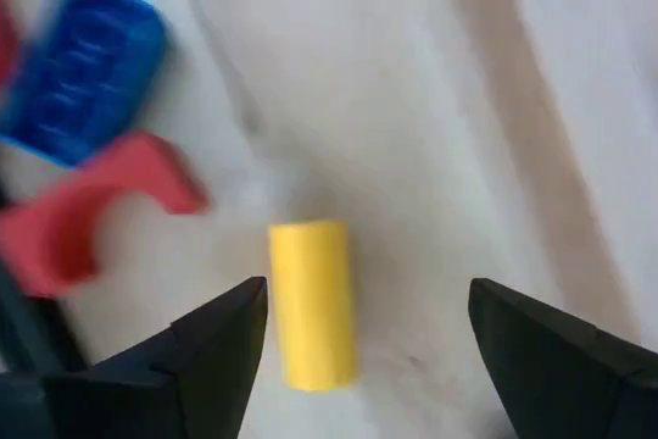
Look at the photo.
To slide the yellow cylinder block at (308,244) away from the blue block at (83,78), which way should I push it, right or left, from the camera's view?
Options: right | left
Answer: right
Does a tool sliding straight from the red block at (40,231) to the yellow cylinder block at (308,244) move toward the image's left edge?
Options: no | yes
Answer: no
If horizontal pixel positions are counted from the image's right edge, is the red block at (40,231)'s value larger or smaller than the gripper's?
Options: smaller | larger
Answer: larger
